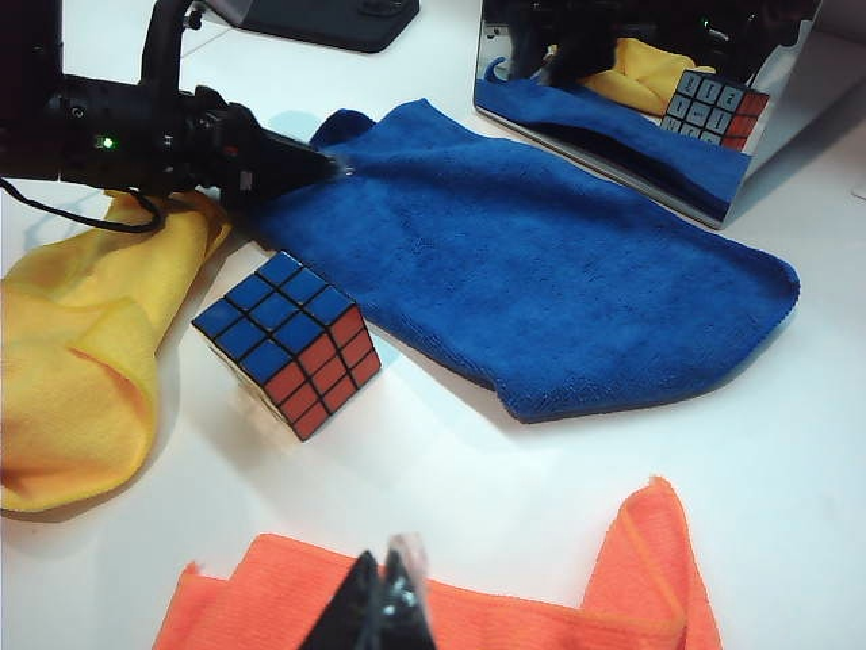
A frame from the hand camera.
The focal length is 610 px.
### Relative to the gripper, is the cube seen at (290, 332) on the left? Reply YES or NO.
YES

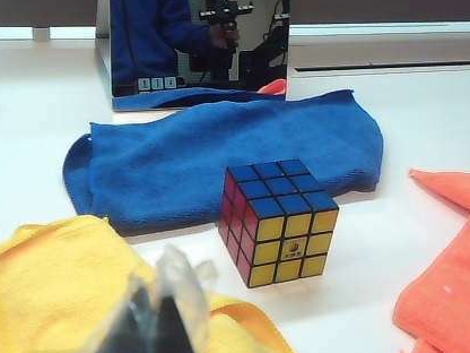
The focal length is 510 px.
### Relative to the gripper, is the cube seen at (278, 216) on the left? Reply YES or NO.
NO

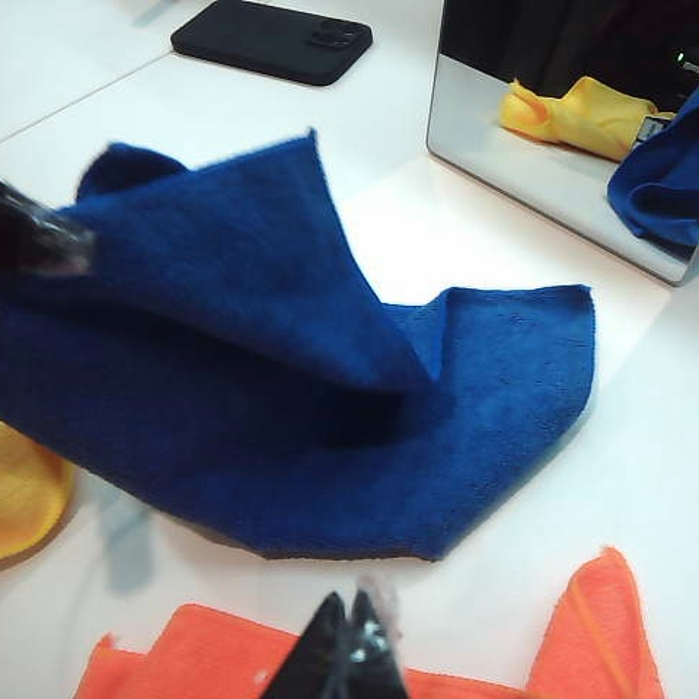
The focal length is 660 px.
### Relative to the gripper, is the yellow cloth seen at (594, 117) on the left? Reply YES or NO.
NO

